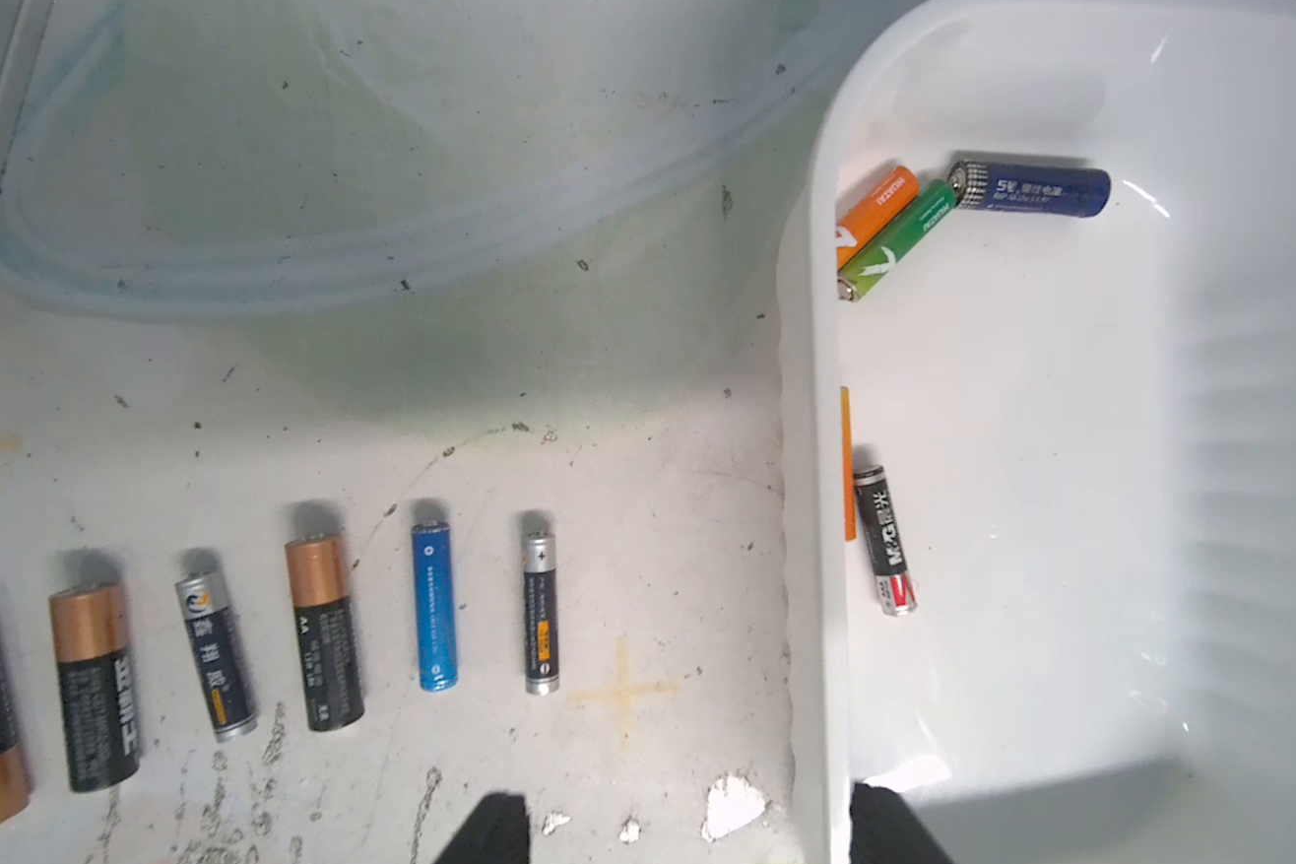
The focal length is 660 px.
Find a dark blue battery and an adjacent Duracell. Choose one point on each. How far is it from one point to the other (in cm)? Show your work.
Dark blue battery: at (428, 536), depth ≈ 18.2 cm
Adjacent Duracell: at (88, 610), depth ≈ 16.9 cm
Gap across the image ≈ 8.4 cm
Depth gap = 18.2 - 16.9 = 1.3 cm
Distance = √(gap across the image² + depth gap²) = √(8.4² + 1.3²) = 8.5 cm
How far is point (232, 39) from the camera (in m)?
0.180
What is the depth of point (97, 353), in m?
0.177
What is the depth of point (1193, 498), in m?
0.221
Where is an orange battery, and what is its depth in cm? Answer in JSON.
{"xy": [895, 191], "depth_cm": 19.6}
